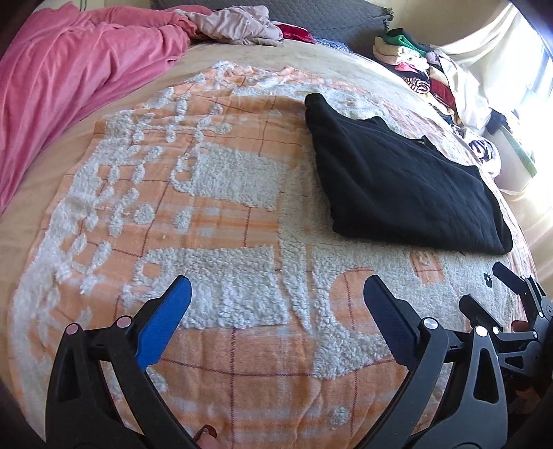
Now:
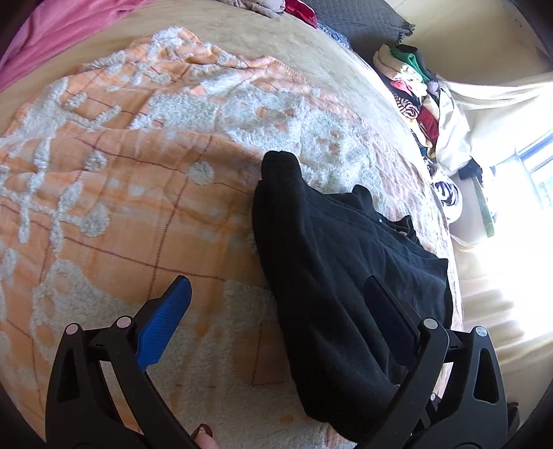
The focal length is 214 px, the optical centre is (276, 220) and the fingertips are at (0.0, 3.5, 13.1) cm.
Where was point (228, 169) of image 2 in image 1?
[289, 113]
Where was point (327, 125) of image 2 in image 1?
[342, 96]
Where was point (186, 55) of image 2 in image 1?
[239, 74]
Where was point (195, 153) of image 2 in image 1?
[270, 103]
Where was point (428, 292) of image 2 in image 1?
[460, 176]
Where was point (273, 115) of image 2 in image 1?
[304, 93]
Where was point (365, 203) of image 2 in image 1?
[380, 123]
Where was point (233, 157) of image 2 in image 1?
[289, 104]
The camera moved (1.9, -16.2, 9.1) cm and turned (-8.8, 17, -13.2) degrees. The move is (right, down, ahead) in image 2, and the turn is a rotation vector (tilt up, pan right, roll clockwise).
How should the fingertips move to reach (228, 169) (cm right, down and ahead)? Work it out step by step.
In image 1: (289, 113)
Lens distortion: too large to triangulate
Depth by eye ≈ 16.9 cm
Right of the camera ≈ -3.9 cm
Down from the camera ≈ -4.2 cm
From the fingertips = (right, down, depth) − fingertips = (-3.9, -4.2, 16.9) − (0.0, 3.5, 13.1) = (-3.9, -7.7, 3.8) cm
Between the fingers? no
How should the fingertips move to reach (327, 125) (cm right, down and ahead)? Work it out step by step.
In image 1: (342, 96)
Lens distortion: too large to triangulate
Depth by eye ≈ 29.8 cm
Right of the camera ≈ 7.8 cm
Down from the camera ≈ -14.5 cm
From the fingertips = (right, down, depth) − fingertips = (7.8, -14.5, 29.8) − (0.0, 3.5, 13.1) = (7.8, -18.0, 16.7) cm
Between the fingers? no
